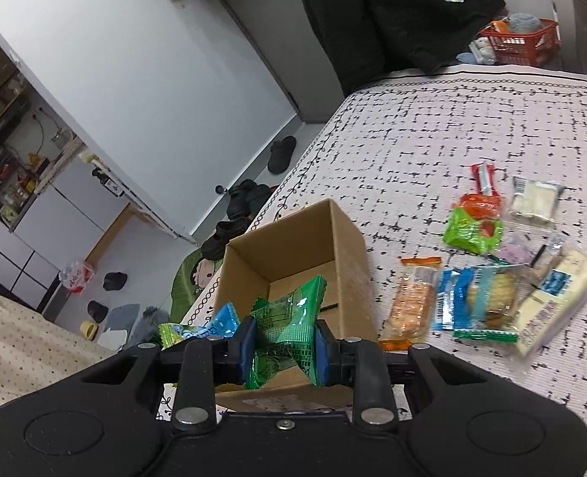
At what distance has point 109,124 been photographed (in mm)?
1053

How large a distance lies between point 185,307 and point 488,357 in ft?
3.860

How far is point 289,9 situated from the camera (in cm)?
108.2

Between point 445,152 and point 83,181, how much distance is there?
2.388 m

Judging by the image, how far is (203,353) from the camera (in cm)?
8.2

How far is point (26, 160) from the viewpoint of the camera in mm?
1897

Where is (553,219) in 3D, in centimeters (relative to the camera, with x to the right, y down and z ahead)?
(27.7, -2.4, 25.2)

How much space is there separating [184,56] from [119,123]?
41.9cm

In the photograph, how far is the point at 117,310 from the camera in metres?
1.487

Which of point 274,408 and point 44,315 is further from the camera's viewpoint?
point 44,315

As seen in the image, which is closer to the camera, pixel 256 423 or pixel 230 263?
pixel 256 423

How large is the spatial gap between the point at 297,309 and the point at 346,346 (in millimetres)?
39

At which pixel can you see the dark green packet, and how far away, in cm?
[285,330], 12.6 cm

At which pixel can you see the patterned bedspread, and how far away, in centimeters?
[467,131], 40.1 centimeters

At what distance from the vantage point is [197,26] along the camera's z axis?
45.99 inches

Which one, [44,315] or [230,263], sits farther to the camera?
[44,315]

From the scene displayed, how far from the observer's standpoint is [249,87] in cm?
144.1

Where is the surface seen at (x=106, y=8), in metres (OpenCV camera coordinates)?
(-0.765, -0.965, 0.871)

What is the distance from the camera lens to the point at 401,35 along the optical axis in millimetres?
490
